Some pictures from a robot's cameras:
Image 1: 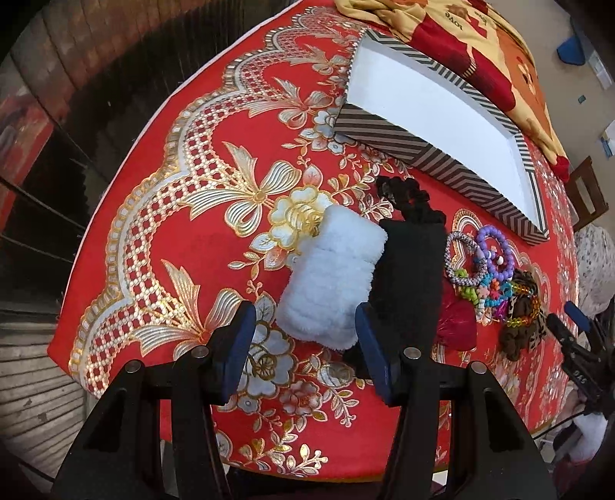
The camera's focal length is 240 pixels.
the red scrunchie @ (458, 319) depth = 15cm
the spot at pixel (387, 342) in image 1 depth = 8cm
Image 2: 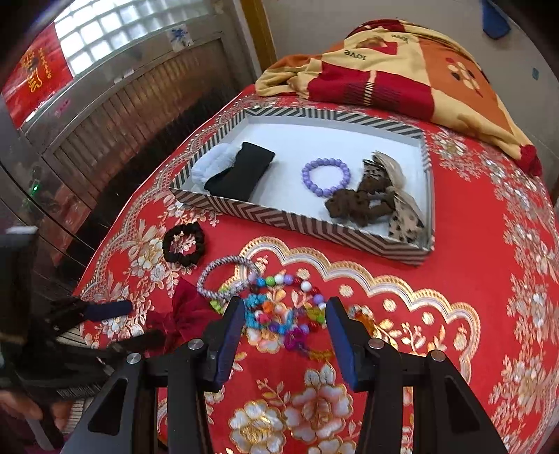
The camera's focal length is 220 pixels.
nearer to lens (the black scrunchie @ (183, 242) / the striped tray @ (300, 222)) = The striped tray
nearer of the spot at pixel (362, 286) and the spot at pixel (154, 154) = The spot at pixel (362, 286)
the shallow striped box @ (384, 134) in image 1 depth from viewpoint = 17cm
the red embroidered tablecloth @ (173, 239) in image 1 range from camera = 15cm
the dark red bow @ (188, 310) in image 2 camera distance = 19cm
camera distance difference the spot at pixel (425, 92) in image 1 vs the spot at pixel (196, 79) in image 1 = 6cm
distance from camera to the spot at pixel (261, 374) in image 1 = 14cm
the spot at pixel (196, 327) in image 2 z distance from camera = 19cm
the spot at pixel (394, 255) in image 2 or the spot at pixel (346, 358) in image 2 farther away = The spot at pixel (394, 255) in image 2
